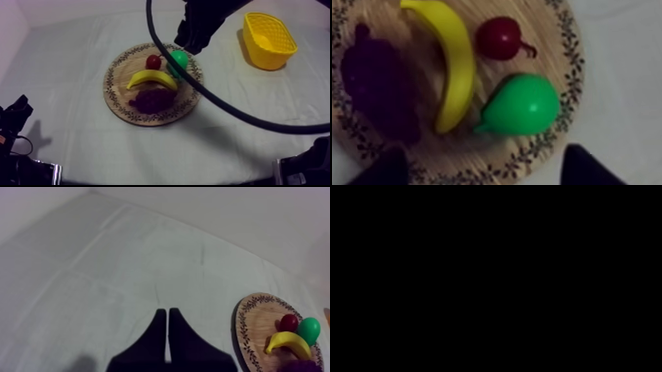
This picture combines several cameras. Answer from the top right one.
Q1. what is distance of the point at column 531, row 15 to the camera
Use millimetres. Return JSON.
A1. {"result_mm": 405}

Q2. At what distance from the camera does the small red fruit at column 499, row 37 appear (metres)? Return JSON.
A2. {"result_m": 0.35}

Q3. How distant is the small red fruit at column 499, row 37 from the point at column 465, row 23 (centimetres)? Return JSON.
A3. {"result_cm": 5}

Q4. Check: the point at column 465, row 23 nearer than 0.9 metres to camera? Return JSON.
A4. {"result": true}

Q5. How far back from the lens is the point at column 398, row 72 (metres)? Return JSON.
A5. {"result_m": 0.32}

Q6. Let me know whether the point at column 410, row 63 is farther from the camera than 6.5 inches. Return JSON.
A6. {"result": true}

